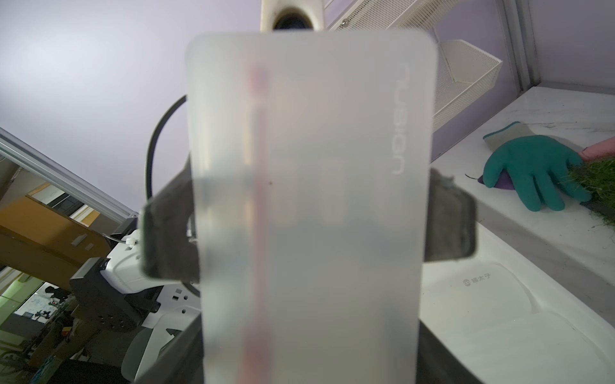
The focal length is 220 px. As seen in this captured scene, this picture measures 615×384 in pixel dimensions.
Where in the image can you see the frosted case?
(309, 199)

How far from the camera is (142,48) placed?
454 millimetres

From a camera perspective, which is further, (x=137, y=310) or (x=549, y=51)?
(x=549, y=51)

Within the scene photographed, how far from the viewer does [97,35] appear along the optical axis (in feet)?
1.43

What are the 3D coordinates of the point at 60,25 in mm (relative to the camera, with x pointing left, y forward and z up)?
(478, 421, 296)

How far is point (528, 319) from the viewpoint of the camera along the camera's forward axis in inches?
11.03

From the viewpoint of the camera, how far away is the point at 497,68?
1.224 feet

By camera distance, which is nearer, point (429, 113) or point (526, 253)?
point (429, 113)

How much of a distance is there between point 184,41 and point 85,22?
181 mm

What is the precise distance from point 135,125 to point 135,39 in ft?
0.57

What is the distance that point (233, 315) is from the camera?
0.06 m

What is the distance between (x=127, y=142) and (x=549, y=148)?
89.4cm

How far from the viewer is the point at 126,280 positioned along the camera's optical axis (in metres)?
0.26

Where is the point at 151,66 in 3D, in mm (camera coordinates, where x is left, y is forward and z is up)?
(332, 469, 247)

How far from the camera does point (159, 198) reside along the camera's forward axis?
0.06 meters

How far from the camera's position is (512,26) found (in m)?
0.48

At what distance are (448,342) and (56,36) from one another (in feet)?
2.86

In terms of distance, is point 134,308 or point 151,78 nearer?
point 134,308

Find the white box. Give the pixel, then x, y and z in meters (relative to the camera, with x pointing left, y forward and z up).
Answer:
(499, 299), at (-0.282, 0.309, -0.151)
